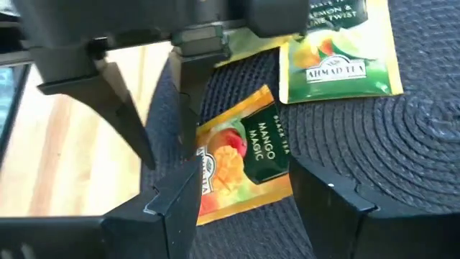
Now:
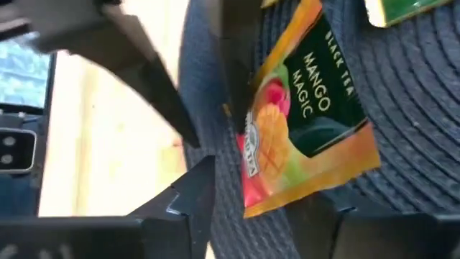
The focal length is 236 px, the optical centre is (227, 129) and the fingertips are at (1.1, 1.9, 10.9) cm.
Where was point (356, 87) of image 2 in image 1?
[290, 149]
